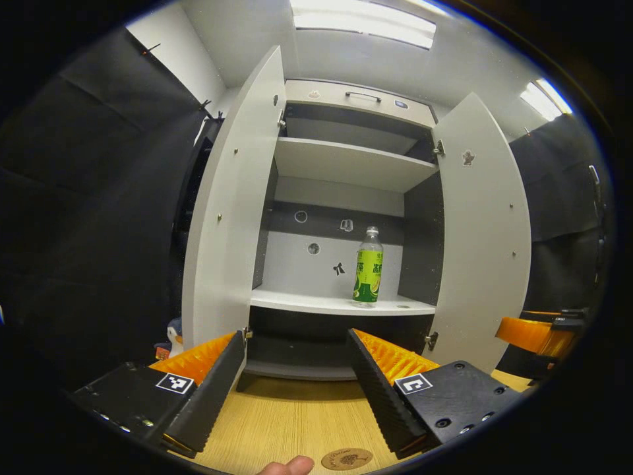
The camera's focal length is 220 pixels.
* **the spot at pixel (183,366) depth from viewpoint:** 3.0 inches
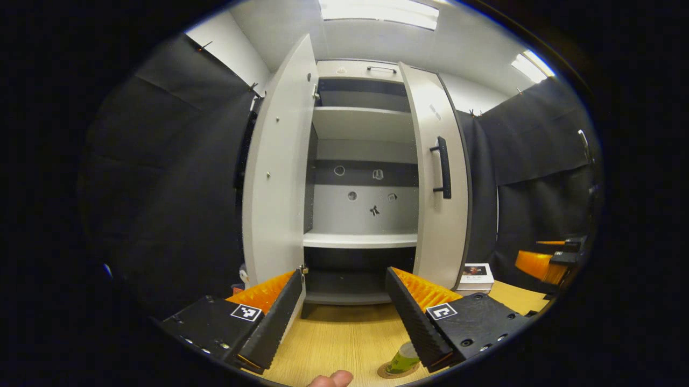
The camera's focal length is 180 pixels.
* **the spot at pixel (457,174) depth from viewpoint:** 14.9 inches
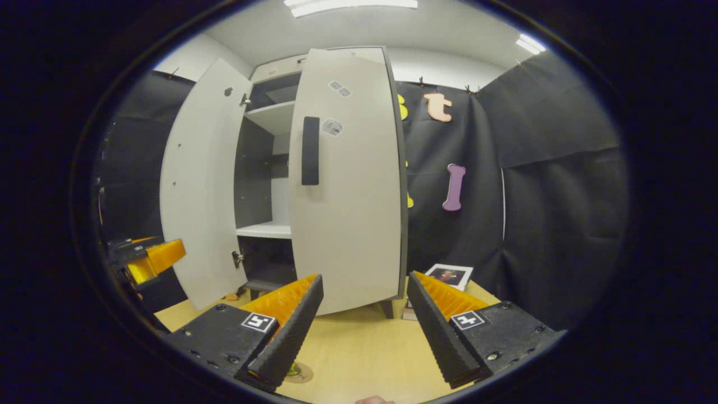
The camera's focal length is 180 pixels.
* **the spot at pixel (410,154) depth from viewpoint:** 35.2 inches
